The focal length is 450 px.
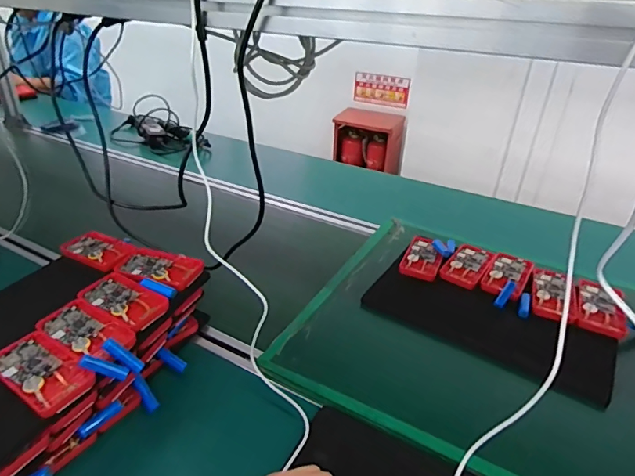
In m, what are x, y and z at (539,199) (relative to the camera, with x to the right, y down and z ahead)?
(0.950, -0.166, 1.961)

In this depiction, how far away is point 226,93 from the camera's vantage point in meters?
2.36

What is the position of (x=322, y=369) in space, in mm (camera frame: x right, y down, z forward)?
(7, 189, 645)

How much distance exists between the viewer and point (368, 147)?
2429mm

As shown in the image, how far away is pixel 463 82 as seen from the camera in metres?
2.00

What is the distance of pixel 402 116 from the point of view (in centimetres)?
234.1

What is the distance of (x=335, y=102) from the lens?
2614 mm

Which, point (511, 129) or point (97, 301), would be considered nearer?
point (97, 301)

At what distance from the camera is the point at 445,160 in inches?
85.16

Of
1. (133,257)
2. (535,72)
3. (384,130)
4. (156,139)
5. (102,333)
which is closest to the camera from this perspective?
(102,333)

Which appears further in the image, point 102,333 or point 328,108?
point 328,108

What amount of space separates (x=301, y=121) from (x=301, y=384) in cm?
227.3

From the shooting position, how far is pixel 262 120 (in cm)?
260.2

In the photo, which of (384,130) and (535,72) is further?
(384,130)

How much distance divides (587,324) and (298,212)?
1.979 feet

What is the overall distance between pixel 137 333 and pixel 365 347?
1.122 ft

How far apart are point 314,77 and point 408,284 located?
203.0cm

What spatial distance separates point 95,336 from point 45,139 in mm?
1361

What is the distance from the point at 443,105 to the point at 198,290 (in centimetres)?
179.2

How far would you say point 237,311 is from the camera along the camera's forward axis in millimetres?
863

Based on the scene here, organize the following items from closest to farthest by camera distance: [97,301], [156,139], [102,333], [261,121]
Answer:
[102,333] < [97,301] < [156,139] < [261,121]

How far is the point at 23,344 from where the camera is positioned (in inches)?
20.08

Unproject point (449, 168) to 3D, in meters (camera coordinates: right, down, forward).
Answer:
(0.629, -0.330, 2.164)
